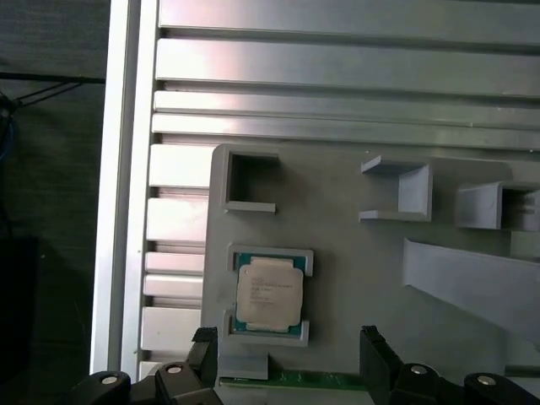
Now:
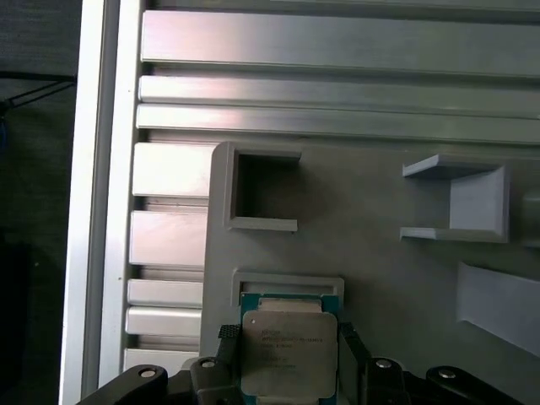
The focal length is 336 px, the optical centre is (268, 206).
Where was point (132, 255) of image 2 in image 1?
[148, 233]
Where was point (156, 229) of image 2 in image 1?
[168, 213]
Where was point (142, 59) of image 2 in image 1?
[156, 77]
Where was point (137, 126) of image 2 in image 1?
[153, 131]
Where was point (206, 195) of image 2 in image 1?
[207, 186]
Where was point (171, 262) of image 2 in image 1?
[180, 239]
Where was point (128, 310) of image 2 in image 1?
[146, 277]
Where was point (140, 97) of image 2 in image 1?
[155, 108]
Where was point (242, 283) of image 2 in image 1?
[235, 253]
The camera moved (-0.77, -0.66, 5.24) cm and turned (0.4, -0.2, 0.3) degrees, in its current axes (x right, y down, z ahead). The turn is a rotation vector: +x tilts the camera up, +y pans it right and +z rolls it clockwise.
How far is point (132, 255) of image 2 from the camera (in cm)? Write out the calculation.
In image 1: (148, 233)
Lens distortion: small
With the camera's turn undone = (148, 233) rotated by (-0.4, 0.2, -0.3) degrees = (149, 236)
Disparity in y = 236 - 255 = -19 px
Pixels from centre = 236 - 206 = 30 px
Depth = (focal length × move down - pixels from centre × move ahead) / disparity = (336 × (-0.66) - 30 × 5.24) / (-19) = (-221.76 - 157.2) / (-19) = -378.96 / (-19) = 19.9 cm
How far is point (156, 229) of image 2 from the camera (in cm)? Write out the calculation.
In image 1: (168, 213)
Lens distortion: small
With the camera's turn undone = (168, 213) rotated by (-0.4, 0.2, -0.3) degrees = (169, 216)
Disparity in x = 169 - 156 = 13 px
Pixels from centre = 169 - 268 = -99 px
Depth = (focal length × move right - pixels from centre × move ahead) / disparity = (336 × (-0.77) - (-99) × 5.24) / 13 = (-258.72 - (-518.76)) / 13 = 260.04 / 13 = 20.0 cm
